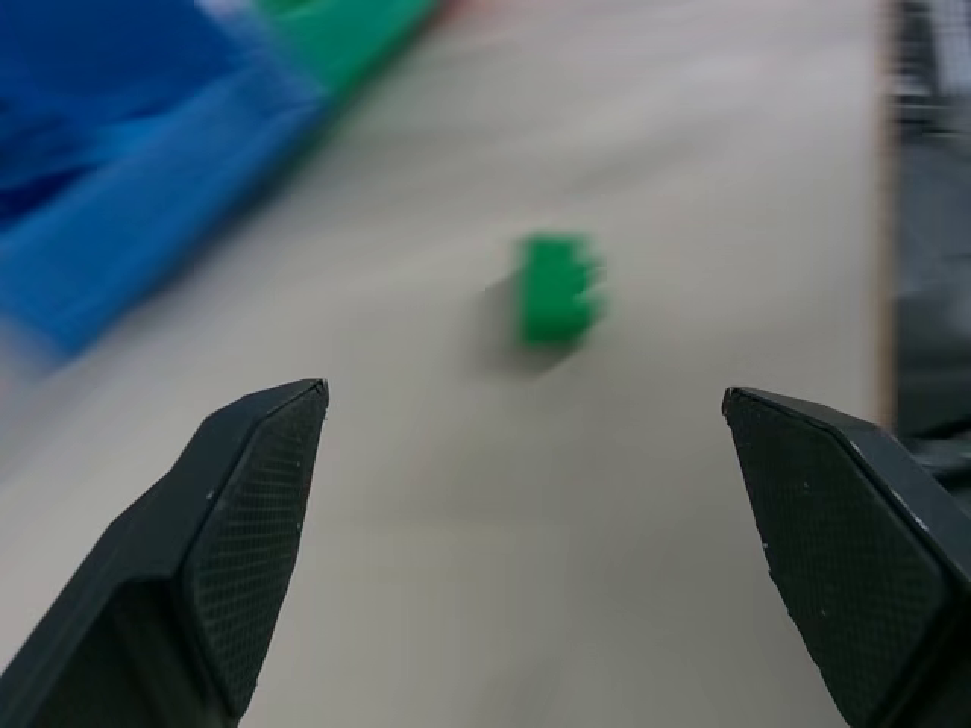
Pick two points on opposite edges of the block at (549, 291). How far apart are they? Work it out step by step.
True size ≈ 2.4 cm
Edge pixels: (515, 291), (597, 291)
Size in pixels = 597 - 515 = 82 px
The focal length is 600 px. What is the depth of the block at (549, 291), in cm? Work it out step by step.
Distance from the camera = focal length · true size / size in pixels = 600 · 2.4 / 82 = 17.6 cm
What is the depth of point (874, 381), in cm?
16.6
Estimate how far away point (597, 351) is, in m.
0.18
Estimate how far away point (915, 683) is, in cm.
5.9
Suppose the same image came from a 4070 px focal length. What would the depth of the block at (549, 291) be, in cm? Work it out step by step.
Distance from the camera = focal length · true size / size in pixels = 4070 · 2.4 / 82 = 119.1 cm
